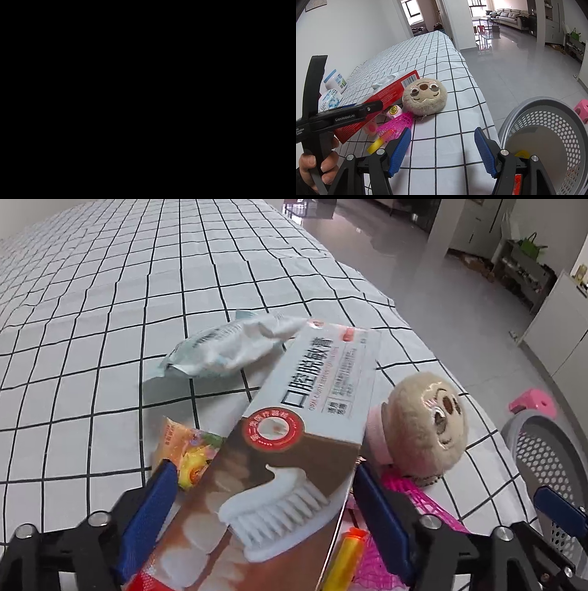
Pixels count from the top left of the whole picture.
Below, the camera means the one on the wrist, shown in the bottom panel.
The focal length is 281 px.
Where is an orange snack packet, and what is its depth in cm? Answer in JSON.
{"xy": [188, 451], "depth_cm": 14.8}
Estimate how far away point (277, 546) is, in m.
0.075
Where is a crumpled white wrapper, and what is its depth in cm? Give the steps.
Location: (229, 350)
Endpoints: (221, 325), (242, 368)
Size in the image = sqrt((242 - 221)**2 + (368 - 325)**2) = 48 px
Real size ~ 3.3 cm
Depth = focal length * real size / size in the image = 281 * 3.3 / 48 = 19.3 cm
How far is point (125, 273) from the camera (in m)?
0.291
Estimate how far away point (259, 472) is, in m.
0.096
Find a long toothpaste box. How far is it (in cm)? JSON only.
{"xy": [265, 496], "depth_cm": 8.8}
